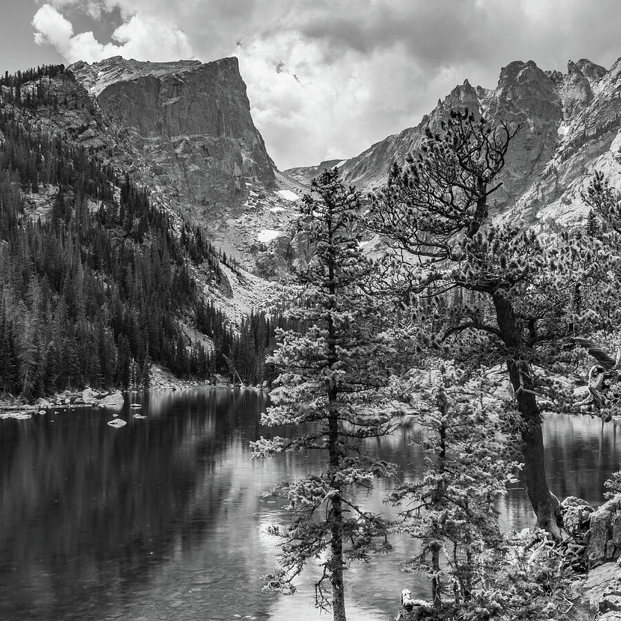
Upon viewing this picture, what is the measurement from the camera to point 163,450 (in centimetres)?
6200

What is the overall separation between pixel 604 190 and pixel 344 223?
8.42 metres

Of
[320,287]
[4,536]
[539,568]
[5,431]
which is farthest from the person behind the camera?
[5,431]

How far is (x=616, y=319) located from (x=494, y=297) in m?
3.57

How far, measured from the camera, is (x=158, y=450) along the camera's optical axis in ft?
203

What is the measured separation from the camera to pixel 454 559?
18750mm

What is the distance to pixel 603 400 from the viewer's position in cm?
1459

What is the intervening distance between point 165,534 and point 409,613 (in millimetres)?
21008

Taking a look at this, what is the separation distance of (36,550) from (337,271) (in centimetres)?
2459

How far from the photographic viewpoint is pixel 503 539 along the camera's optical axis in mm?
19891

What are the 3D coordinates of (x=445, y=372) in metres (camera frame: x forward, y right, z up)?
(20.72, 4.85, -2.22)

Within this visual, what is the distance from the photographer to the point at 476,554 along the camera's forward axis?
19656 mm

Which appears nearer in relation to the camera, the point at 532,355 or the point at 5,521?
the point at 532,355

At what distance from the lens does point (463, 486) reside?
20.3m

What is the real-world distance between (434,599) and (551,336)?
10229 mm

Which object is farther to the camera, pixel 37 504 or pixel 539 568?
pixel 37 504

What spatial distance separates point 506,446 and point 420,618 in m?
6.26

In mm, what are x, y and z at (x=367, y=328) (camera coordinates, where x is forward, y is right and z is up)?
(19875, 1964, -607)

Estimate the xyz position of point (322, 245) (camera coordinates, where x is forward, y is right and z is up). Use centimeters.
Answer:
(2052, 43, 232)

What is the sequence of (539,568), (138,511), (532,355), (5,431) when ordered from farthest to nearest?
(5,431), (138,511), (532,355), (539,568)

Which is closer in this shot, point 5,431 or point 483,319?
point 483,319

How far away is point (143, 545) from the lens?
34.0m

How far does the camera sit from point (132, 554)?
32562mm
